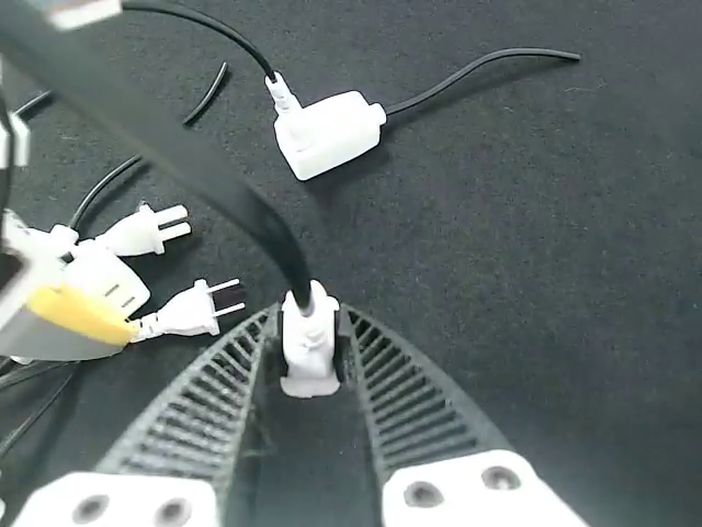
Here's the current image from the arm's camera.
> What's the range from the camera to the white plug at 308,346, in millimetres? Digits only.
122
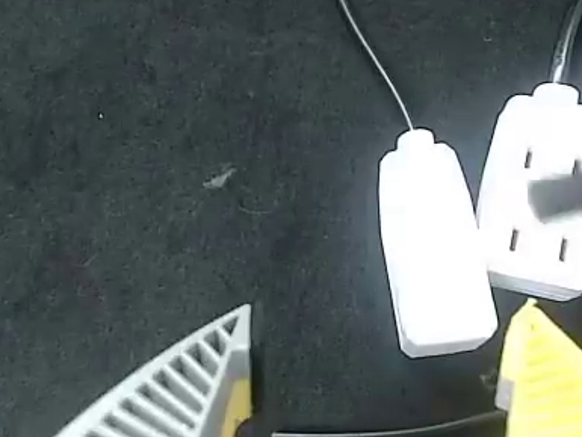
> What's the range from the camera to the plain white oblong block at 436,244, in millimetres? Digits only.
155
